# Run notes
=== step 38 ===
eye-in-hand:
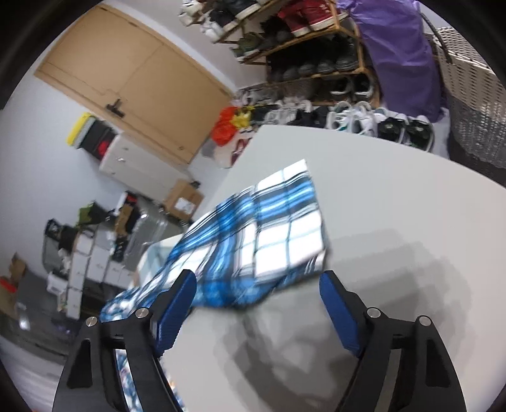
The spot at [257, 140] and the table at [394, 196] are 181 mm apart.
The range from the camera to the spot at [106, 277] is 1206 mm.
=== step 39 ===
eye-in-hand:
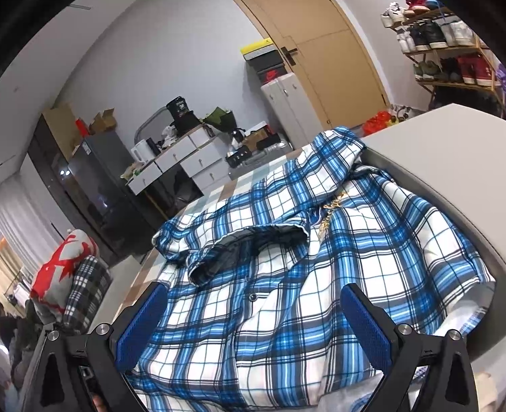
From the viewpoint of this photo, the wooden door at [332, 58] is 1473 mm away.
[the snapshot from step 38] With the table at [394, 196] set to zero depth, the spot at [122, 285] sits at 1216 mm.
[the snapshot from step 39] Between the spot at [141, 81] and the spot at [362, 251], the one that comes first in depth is the spot at [362, 251].
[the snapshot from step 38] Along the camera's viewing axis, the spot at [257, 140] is 238 mm out.
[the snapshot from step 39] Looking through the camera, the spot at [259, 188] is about 432 mm away.
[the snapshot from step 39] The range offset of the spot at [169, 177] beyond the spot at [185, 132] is 499 mm.
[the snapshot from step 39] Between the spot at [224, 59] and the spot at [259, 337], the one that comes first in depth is the spot at [259, 337].
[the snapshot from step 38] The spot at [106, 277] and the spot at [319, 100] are 1981 mm apart.
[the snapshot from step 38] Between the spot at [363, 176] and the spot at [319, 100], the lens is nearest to the spot at [363, 176].
